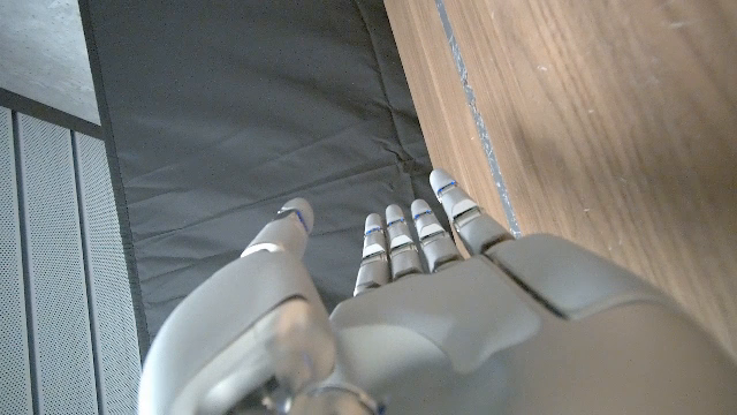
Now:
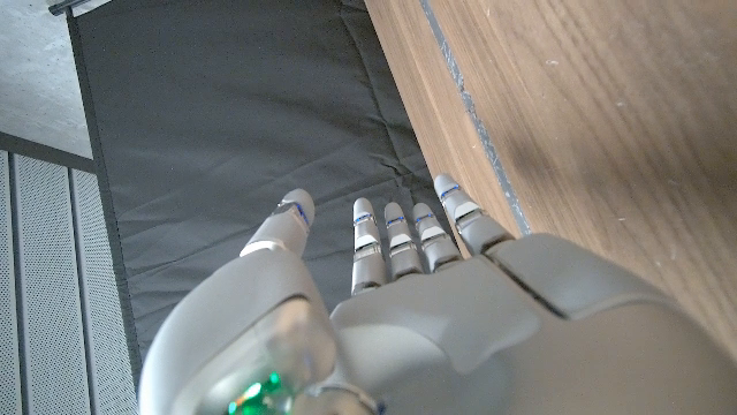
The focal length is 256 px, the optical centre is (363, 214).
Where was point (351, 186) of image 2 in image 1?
[354, 168]
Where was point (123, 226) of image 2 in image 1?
[130, 192]
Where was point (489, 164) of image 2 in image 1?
[485, 155]
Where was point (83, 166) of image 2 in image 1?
[85, 129]
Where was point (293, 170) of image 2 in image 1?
[298, 148]
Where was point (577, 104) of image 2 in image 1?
[559, 107]
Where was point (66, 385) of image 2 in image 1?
[71, 341]
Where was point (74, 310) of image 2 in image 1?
[78, 271]
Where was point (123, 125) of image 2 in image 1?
[131, 91]
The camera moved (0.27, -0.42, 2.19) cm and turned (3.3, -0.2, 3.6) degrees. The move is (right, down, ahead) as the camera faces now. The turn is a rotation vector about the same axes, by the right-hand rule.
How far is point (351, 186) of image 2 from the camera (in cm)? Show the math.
In image 1: (354, 168)
Lens distortion: small
Corrected for the turn = (354, 168) rotated by (-3.3, 0.2, -3.6) degrees = (353, 184)
Parallax in x = 353 − 351 = 2 px, too small to triangulate
Estimated depth ≈ 55.0 cm
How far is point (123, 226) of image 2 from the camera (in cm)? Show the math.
In image 1: (130, 192)
Lens distortion: small
Corrected for the turn = (130, 192) rotated by (-3.3, 0.2, -3.6) degrees = (132, 221)
Parallax in x = 132 − 123 = 9 px, too small to triangulate
Estimated depth ≈ 67.4 cm
